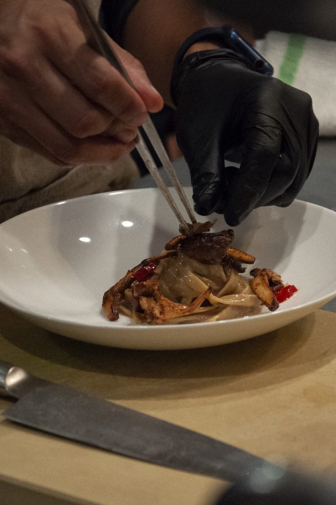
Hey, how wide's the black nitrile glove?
4.0 in

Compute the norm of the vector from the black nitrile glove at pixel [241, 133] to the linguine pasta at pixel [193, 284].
5.1 in

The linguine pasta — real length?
4.8 in

